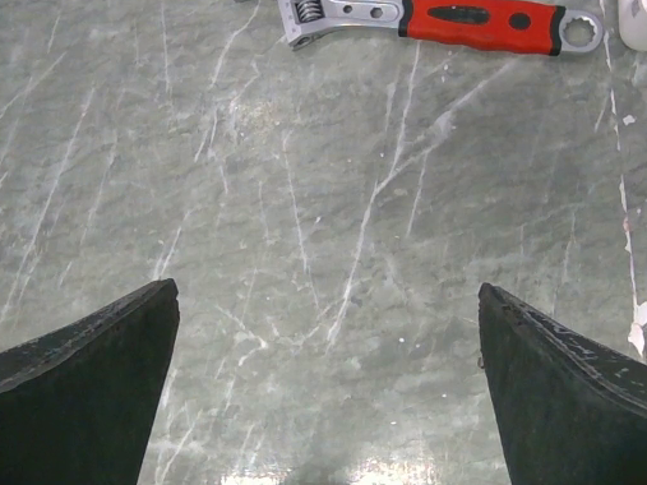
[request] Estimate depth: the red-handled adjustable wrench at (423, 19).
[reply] 366 mm.
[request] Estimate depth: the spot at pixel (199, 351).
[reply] 389 mm.
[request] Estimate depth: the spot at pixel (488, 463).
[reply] 348 mm.
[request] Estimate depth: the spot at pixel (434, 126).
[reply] 373 mm.
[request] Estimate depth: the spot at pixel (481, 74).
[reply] 371 mm.
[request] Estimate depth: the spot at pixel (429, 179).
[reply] 371 mm.
